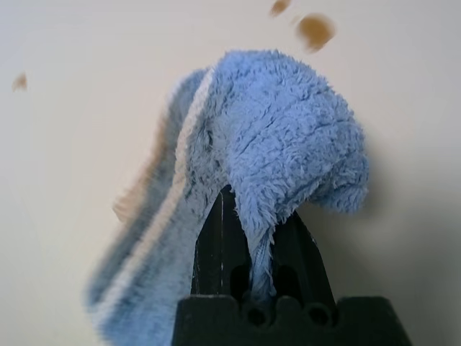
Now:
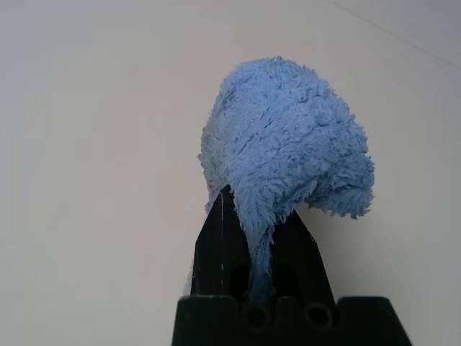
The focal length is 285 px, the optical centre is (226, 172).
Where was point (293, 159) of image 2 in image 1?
moved
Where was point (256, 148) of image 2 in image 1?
moved
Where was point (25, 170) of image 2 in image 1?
[111, 84]
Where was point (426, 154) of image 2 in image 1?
out of view
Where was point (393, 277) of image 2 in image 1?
out of view
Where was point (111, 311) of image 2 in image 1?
hidden
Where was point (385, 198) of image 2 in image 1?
out of view
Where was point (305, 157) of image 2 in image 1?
moved
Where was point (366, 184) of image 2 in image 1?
on the gripper
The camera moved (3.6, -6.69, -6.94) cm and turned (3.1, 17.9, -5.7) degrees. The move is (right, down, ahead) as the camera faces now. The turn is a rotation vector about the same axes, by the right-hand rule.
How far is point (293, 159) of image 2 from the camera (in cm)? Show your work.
In image 1: it moved, so can't triangulate
Estimated depth ≈ 9.1 cm
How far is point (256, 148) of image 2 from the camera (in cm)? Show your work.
In image 1: it moved, so can't triangulate
Estimated depth ≈ 9.7 cm
